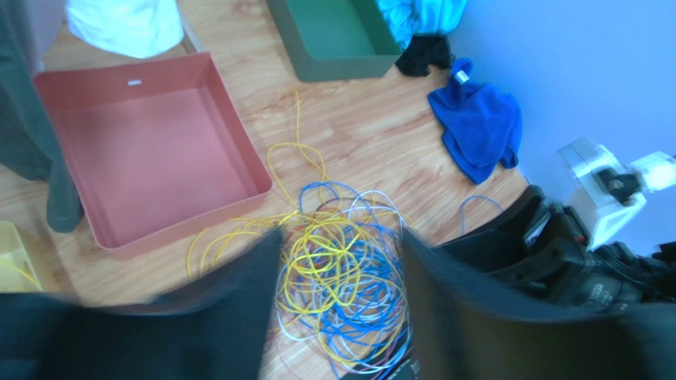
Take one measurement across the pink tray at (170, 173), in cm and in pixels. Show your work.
Physical size: about 20.4 cm
Edges: (127, 65), (192, 233)
Size in the image = sqrt((192 - 127)^2 + (233 - 65)^2) = 180 px
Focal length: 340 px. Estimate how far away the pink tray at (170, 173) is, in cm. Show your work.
Depth = focal length * physical size / size in the image = 340 * 20.4 / 180 = 38.5 cm
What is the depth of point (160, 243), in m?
0.37
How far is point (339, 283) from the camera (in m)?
0.45
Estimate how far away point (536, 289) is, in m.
0.26
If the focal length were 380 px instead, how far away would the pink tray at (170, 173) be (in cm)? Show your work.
Depth = focal length * physical size / size in the image = 380 * 20.4 / 180 = 43.1 cm
